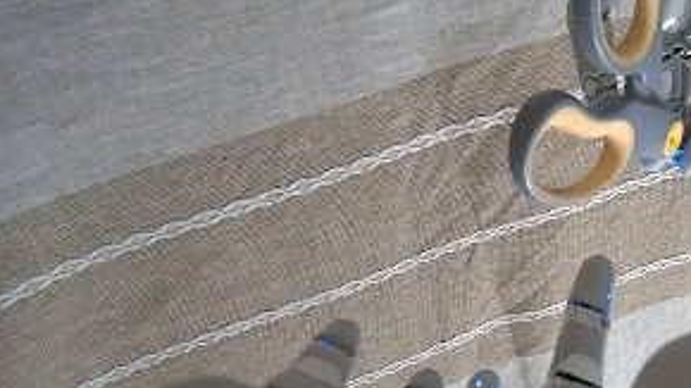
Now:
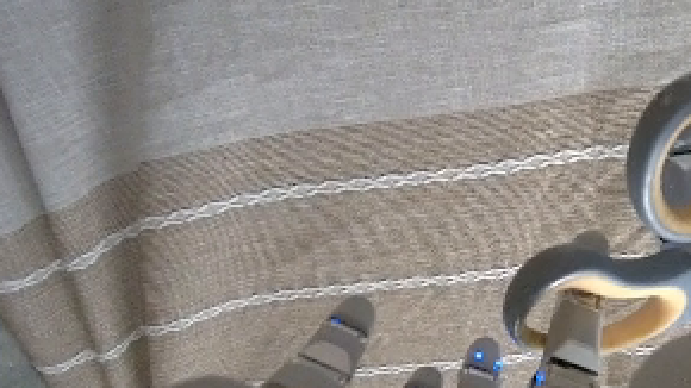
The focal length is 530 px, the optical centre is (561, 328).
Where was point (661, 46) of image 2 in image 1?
[488, 15]
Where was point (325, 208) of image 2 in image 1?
[170, 254]
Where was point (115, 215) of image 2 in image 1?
out of view
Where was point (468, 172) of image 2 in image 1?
[323, 179]
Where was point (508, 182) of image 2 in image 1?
[368, 180]
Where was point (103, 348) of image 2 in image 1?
out of view
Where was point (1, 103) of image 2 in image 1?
out of view
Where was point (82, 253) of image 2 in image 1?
out of view
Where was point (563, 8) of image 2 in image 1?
out of view
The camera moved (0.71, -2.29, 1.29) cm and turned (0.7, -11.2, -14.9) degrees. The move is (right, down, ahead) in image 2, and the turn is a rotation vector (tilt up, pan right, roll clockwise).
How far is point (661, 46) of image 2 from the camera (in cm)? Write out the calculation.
In image 1: (488, 15)
Lens distortion: small, but non-square pixels can throw off triangulation
Estimated depth: about 48.2 cm
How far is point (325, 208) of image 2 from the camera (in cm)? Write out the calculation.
In image 1: (170, 254)
Lens distortion: small, but non-square pixels can throw off triangulation
Estimated depth: about 54.7 cm
